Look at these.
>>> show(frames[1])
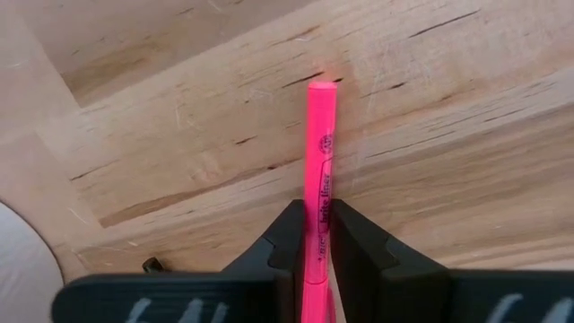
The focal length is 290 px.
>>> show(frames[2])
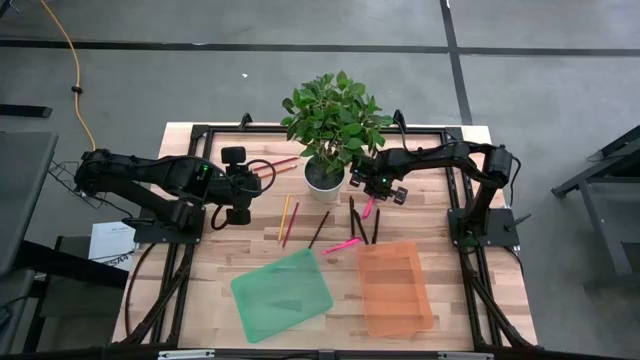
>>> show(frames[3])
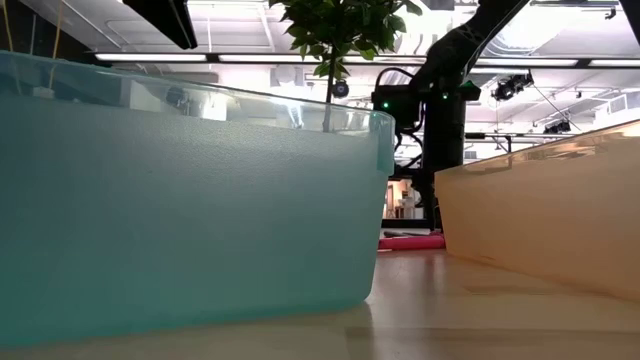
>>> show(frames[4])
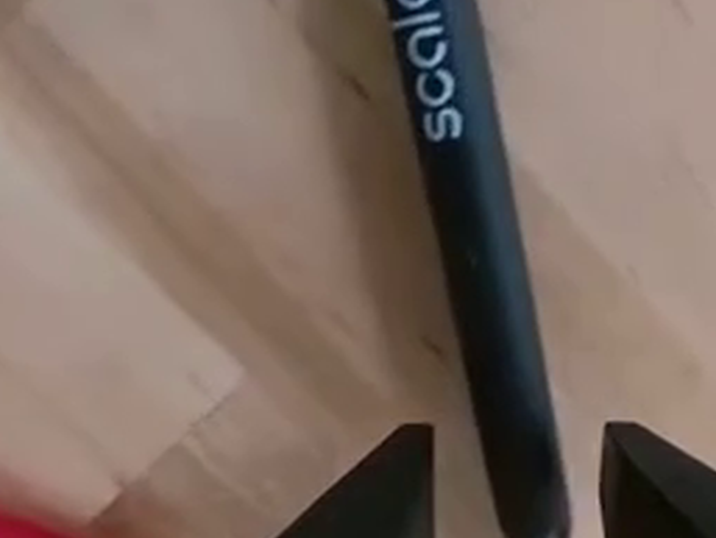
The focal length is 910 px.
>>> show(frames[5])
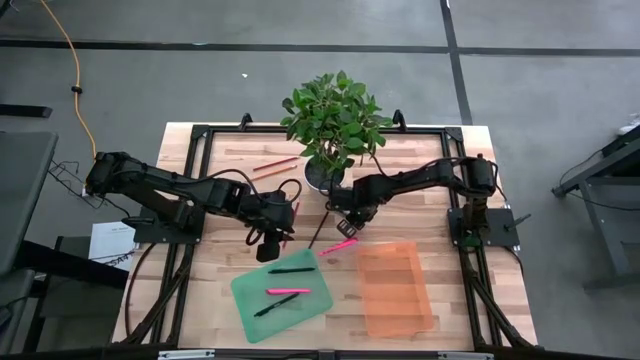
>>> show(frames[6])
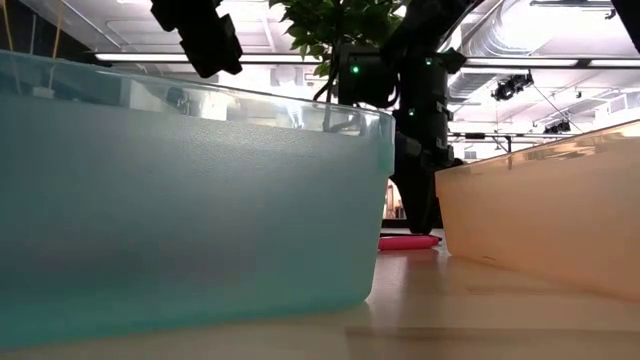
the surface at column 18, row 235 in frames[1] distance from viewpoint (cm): 13
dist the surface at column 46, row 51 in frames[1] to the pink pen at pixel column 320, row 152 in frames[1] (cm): 10
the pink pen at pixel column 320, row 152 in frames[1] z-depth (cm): 10
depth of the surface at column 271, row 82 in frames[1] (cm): 10
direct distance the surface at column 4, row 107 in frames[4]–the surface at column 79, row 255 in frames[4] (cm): 2
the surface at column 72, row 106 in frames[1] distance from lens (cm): 11
